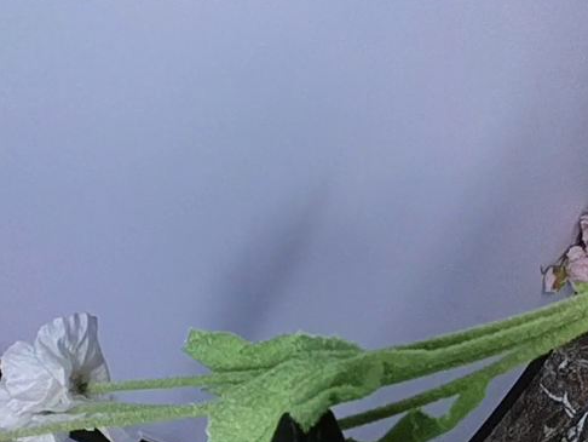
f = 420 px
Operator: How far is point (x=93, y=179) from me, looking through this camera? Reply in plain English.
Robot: The camera is 38.8 centimetres from point (x=93, y=179).
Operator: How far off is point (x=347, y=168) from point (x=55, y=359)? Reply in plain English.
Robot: Just about 30.7 centimetres.
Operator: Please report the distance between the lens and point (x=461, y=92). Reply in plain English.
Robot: I'd say 37.7 centimetres.
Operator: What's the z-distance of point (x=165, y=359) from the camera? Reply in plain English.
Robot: Its depth is about 44.4 centimetres.
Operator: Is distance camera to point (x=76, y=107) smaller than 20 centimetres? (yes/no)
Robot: No.
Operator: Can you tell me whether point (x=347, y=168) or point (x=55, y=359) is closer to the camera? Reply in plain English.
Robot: It's point (x=55, y=359).
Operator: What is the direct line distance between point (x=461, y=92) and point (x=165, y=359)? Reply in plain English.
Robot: Looks like 43.0 centimetres.
